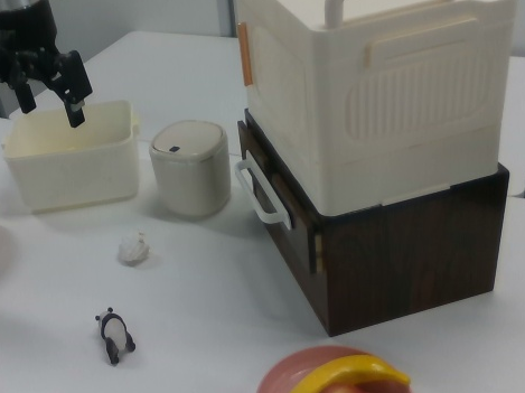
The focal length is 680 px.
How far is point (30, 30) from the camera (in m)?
0.805
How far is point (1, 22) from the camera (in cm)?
79.8
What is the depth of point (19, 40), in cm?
80.9
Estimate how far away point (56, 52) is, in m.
0.840
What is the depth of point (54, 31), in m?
0.836
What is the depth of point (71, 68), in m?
0.825
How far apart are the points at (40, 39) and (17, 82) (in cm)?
9.8
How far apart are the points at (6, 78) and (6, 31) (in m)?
0.119
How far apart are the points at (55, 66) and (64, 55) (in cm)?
3.5
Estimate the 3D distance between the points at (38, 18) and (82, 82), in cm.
9.2
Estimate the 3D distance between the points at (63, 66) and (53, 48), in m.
0.033
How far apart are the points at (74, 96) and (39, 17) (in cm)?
10.2
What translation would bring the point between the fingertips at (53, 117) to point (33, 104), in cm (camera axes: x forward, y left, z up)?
2.2, 3.3, 1.9
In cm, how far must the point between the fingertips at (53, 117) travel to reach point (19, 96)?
5.2
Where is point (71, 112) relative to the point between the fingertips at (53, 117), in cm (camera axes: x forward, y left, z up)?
-4.5, -3.3, 0.1
